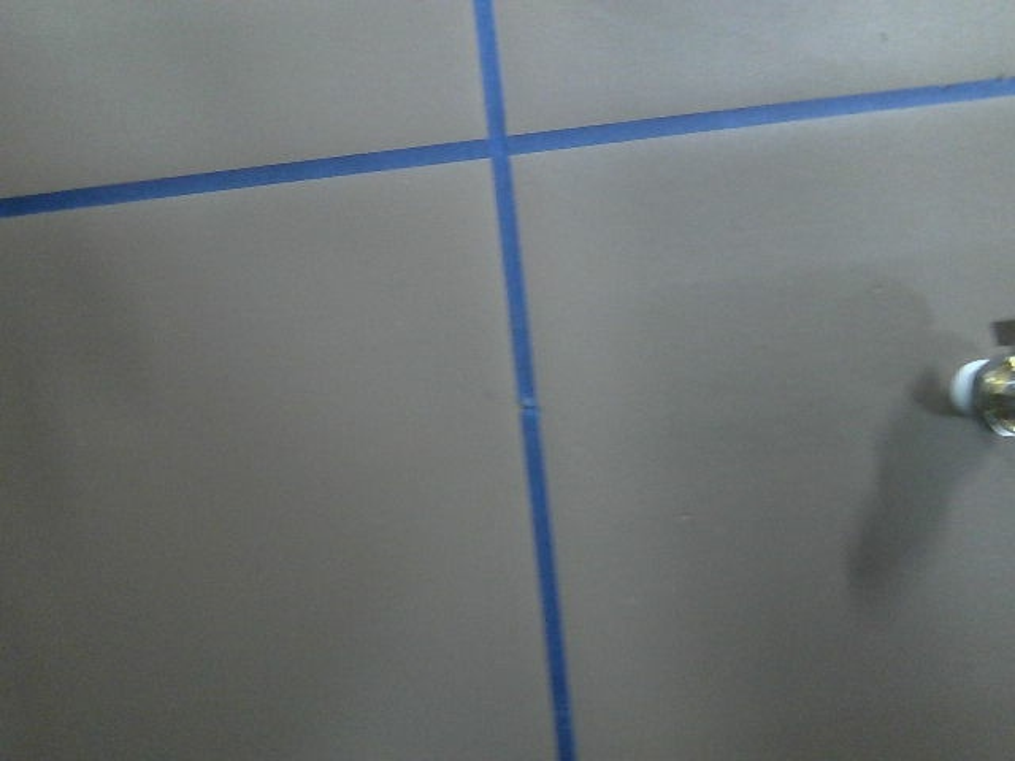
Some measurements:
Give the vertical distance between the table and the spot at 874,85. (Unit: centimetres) It's 0.0 cm up.
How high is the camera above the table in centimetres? The camera is at 38.8 cm.
